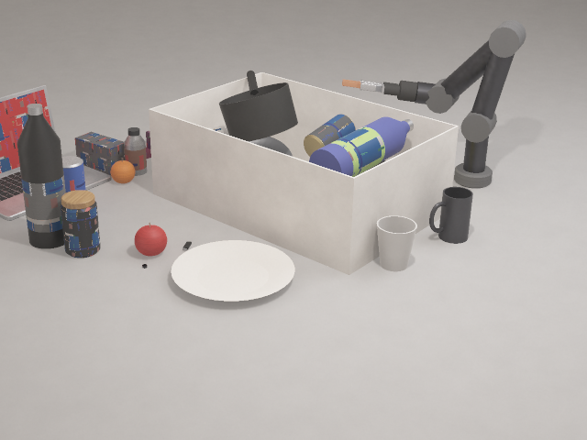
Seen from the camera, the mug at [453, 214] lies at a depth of 2.0 meters.
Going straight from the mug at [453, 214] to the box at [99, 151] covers 0.9 meters.
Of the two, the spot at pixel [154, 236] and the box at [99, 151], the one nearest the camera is the spot at pixel [154, 236].
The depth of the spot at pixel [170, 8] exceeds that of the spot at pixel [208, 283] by 2.1 meters.
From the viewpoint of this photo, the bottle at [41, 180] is 1.9 meters away.
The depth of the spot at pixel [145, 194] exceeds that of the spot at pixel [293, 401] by 0.7 meters.
